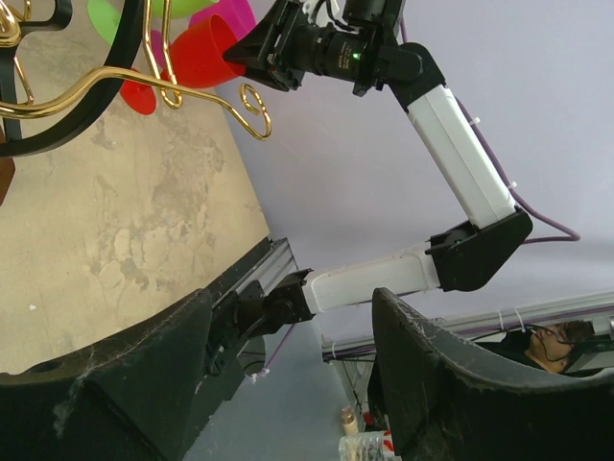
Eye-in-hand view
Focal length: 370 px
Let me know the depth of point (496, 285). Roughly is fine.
Depth: 79 cm.

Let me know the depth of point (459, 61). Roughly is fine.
Depth: 68 cm.

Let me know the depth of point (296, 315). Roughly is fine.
Depth: 57 cm.

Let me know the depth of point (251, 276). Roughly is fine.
Depth: 73 cm.

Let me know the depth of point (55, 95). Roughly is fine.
Depth: 43 cm.

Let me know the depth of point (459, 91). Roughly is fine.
Depth: 69 cm.

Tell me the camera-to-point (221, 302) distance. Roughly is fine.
Close to 62 cm.

